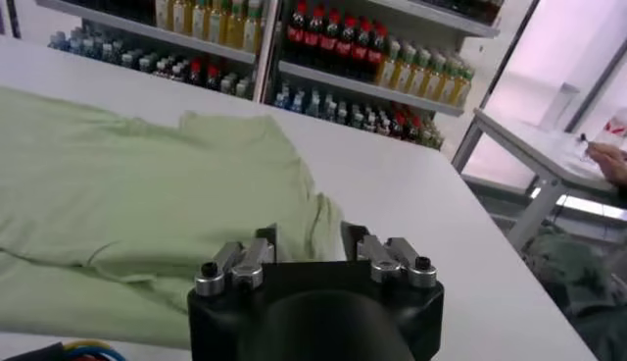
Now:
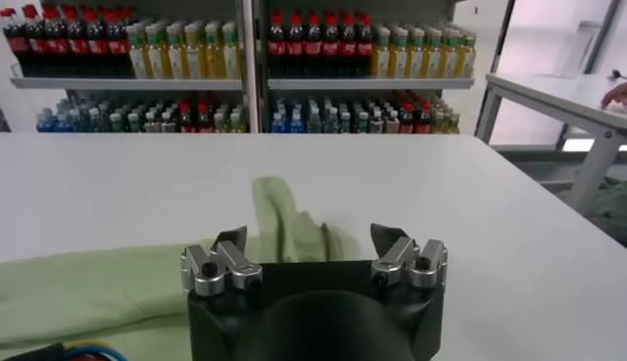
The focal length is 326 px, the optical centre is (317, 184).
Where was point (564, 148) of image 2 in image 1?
[532, 195]
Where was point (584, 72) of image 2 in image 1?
[564, 129]
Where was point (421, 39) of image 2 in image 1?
[426, 61]
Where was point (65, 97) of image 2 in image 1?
[80, 26]
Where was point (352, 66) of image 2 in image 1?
[358, 69]
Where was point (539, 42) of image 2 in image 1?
[532, 93]
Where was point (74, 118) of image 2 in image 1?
[87, 48]
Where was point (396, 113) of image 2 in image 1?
[388, 122]
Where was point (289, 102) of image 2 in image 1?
[294, 87]
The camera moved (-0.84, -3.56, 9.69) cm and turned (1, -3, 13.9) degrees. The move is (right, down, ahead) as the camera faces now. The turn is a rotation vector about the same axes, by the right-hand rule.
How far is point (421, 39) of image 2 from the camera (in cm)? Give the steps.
Match in image 1: (426, 61)
Lens distortion: small
Corrected for the turn = (426, 61) rotated by (-1, 3, -13.9) degrees = (412, 41)
Parallax in x = 412 - 421 = -9 px, too small to triangulate
Estimated depth ≈ 132.1 cm
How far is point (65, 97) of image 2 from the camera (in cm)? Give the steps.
Match in image 1: (80, 26)
Lens distortion: small
Corrected for the turn = (80, 26) rotated by (-1, 3, -13.9) degrees = (78, 95)
Parallax in x = 78 - 65 = 13 px
Pixels from centre = 78 - 317 = -239 px
Depth = (focal length * move right - pixels from centre * move ahead) / parallax = (326 * (-0.84) - (-239) * 9.69) / 13 = (-273.84 - (-2315.91)) / 13 = 2042.07 / 13 = 157.1 cm
